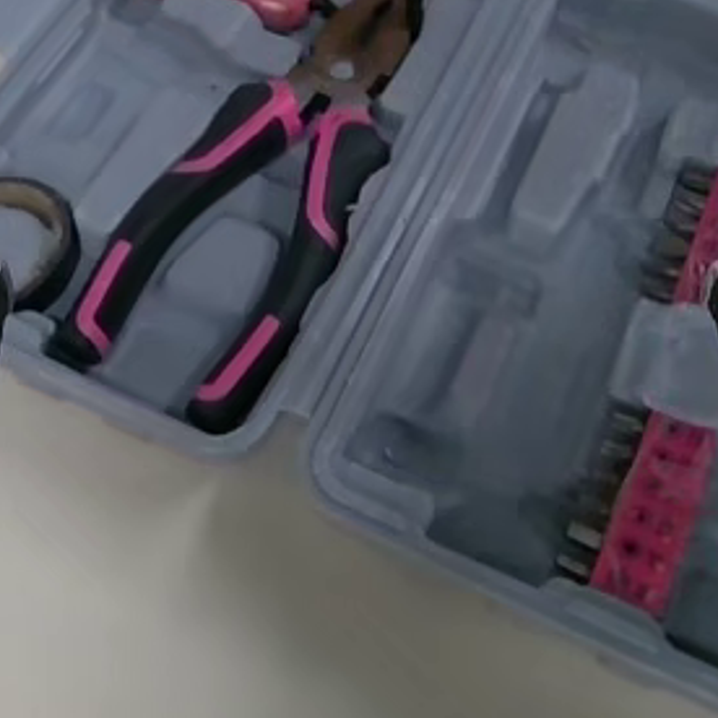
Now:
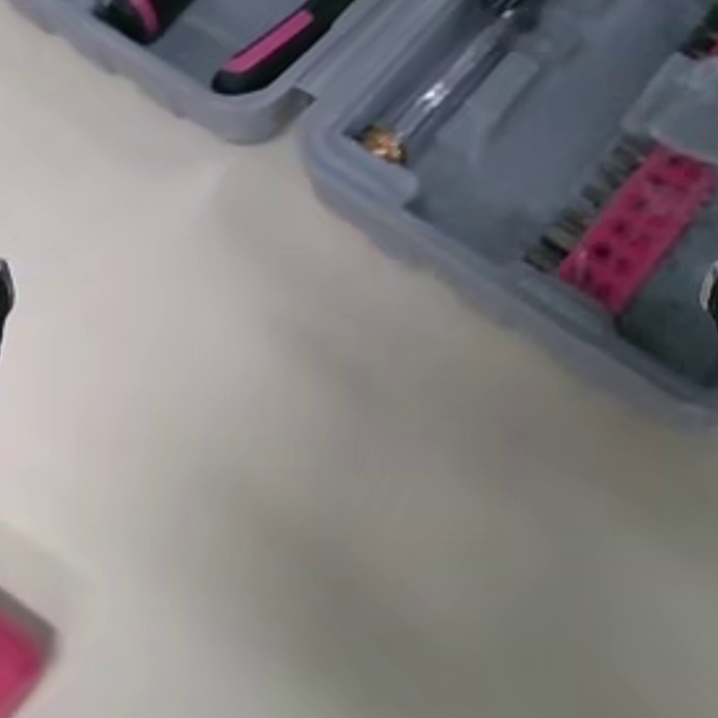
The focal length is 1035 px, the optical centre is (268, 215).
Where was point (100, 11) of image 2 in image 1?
[50, 348]
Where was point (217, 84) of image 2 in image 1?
[193, 416]
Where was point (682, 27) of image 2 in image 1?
[631, 256]
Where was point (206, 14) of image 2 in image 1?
[159, 323]
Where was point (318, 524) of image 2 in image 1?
out of view
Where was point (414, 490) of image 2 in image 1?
out of view
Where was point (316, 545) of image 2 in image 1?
out of view
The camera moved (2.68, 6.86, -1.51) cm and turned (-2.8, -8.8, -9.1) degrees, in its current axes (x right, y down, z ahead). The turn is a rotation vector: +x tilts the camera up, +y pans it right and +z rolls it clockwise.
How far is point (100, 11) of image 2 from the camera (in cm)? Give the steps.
In image 1: (50, 348)
Lens distortion: small
Corrected for the turn = (50, 348) rotated by (2.8, 8.8, 9.1) degrees = (198, 272)
Disparity in y = 272 − 11 = 261 px
Pixels from centre = 272 − 215 = 57 px
Depth = (focal length × move down − pixels from centre × move ahead) / disparity = (1035 × 6.86 − 57 × (-1.51)) / 261 = (7100.1 − (-86.07)) / 261 = 7186.17 / 261 = 27.5 cm
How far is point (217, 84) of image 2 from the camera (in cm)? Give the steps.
In image 1: (193, 416)
Lens distortion: small
Corrected for the turn = (193, 416) rotated by (2.8, 8.8, 9.1) degrees = (325, 362)
Disparity in y = 362 − 84 = 278 px
Pixels from centre = 362 − 215 = 147 px
Depth = (focal length × move down − pixels from centre × move ahead) / disparity = (1035 × 6.86 − 147 × (-1.51)) / 278 = (7100.1 − (-221.97)) / 278 = 7322.07 / 278 = 26.3 cm
